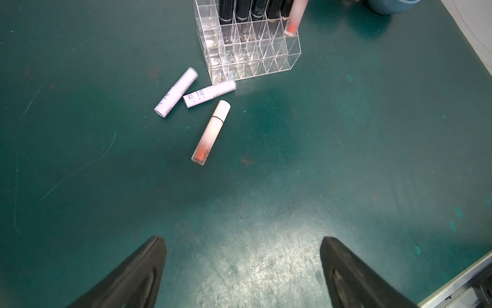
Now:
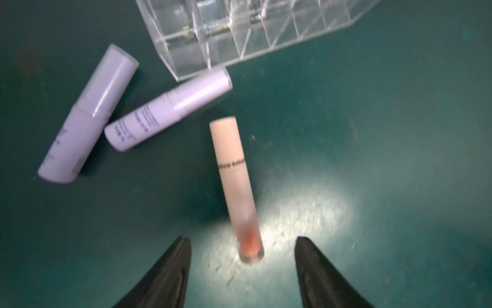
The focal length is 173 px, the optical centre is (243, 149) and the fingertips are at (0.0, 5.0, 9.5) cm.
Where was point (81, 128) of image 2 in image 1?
[174, 94]
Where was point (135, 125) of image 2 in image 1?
[196, 95]
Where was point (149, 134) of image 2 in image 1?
[200, 101]
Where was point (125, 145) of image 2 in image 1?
[190, 104]
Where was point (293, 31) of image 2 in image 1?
[263, 69]
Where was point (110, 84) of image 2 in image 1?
[188, 80]
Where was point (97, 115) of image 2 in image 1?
[180, 91]
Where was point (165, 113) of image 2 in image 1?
[208, 93]
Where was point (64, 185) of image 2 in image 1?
[159, 119]
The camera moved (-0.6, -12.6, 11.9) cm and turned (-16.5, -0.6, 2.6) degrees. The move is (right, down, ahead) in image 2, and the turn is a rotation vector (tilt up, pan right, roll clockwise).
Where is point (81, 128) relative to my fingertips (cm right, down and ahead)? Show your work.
Same point in image 1: (174, 94)
Lens distortion: small, but non-square pixels can throw off triangulation
Estimated depth ~ 10.2 cm
Right of the camera = (x - centre x) * depth / focal length = (81 - 243) * 10.2 / 173 = -9.6 cm
Down from the camera = (y - centre y) * depth / focal length = (128 - 149) * 10.2 / 173 = -1.2 cm
From the fingertips = (right, down, depth) - fingertips = (-9.6, -1.2, 10.2) - (0.0, 5.0, 9.5) = (-9.6, -6.2, 0.7) cm
Is that point where the fingertips would close? no
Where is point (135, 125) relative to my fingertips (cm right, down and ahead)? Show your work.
Same point in image 1: (196, 95)
Lens distortion: small, but non-square pixels can throw off triangulation
Estimated depth ~ 10.4 cm
Right of the camera = (x - centre x) * depth / focal length = (135 - 243) * 10.4 / 173 = -6.5 cm
Down from the camera = (y - centre y) * depth / focal length = (125 - 149) * 10.4 / 173 = -1.4 cm
From the fingertips = (right, down, depth) - fingertips = (-6.5, -1.4, 10.4) - (0.0, 5.0, 9.5) = (-6.5, -6.4, 0.9) cm
Is that point where the fingertips would close? no
